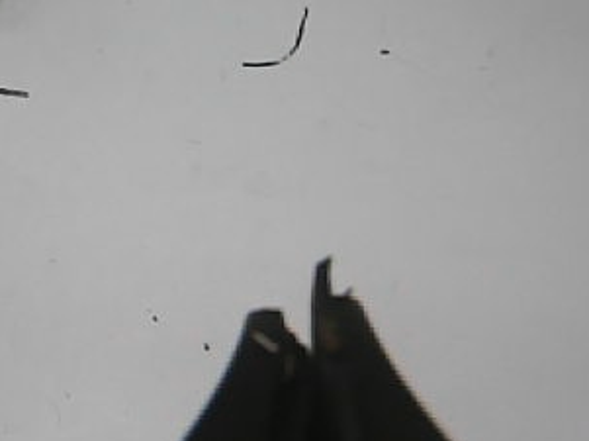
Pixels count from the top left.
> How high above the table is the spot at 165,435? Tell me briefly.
The spot at 165,435 is 0 mm above the table.
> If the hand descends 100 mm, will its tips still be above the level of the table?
Yep.
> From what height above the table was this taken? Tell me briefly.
The camera is 341 mm above the table.
